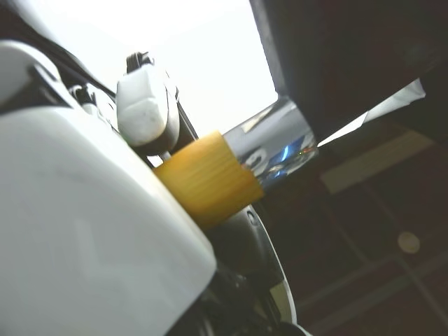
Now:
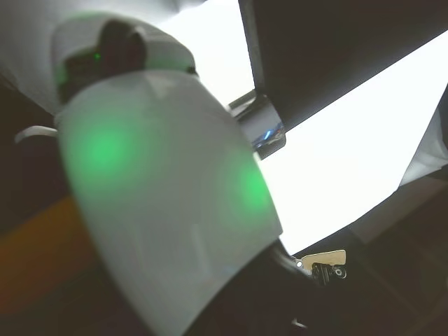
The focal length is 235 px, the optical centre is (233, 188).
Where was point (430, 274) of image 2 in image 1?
[385, 229]
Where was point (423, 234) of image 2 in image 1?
[389, 192]
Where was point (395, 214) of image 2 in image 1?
[368, 170]
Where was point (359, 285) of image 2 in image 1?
[320, 233]
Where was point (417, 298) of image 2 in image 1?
[368, 248]
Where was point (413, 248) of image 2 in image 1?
[377, 204]
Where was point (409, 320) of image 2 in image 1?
[356, 266]
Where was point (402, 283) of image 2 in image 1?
[358, 235]
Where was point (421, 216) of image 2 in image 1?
[392, 175]
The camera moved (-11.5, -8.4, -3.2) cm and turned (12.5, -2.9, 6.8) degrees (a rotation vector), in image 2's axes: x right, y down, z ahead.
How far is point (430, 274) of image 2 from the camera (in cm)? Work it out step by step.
Match in image 1: (385, 229)
Lens distortion: too large to triangulate
Depth ~ 155.6 cm
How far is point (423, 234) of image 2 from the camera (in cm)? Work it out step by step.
Match in image 1: (389, 192)
Lens distortion: too large to triangulate
Depth ~ 162.8 cm
